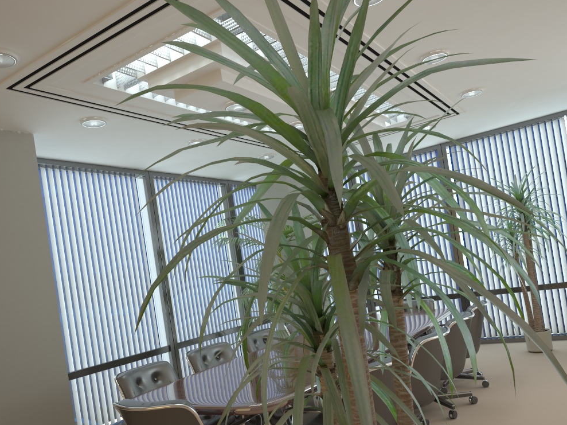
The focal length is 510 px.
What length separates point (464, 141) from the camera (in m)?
7.55

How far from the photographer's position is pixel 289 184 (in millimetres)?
1016

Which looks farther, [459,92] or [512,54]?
[459,92]

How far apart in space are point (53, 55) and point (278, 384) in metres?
2.52

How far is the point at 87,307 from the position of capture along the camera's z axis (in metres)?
5.61

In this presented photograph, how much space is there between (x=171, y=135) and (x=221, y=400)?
3107 mm

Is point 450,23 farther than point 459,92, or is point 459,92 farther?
point 459,92

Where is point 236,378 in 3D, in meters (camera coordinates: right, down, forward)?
(-0.35, 1.22, 3.61)

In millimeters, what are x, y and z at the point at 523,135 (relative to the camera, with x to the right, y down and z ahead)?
(3359, -1063, 7208)

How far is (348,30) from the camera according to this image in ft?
11.8

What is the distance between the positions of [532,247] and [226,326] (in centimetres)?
436

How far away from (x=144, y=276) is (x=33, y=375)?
2.30m

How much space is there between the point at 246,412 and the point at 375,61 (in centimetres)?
240

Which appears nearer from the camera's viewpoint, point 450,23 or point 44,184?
point 450,23

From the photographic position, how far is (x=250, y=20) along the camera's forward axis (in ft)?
10.7

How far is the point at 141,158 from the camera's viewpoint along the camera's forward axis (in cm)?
598

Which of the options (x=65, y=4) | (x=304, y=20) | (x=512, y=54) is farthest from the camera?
(x=512, y=54)

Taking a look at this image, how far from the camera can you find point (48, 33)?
3.06 meters

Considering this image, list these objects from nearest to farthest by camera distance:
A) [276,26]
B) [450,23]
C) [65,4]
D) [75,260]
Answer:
1. [276,26]
2. [65,4]
3. [450,23]
4. [75,260]

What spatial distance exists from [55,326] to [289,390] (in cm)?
249

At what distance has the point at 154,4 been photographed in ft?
9.55

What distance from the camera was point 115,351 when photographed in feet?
18.8

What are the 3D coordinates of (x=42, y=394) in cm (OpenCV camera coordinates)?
(-205, 154, 416)
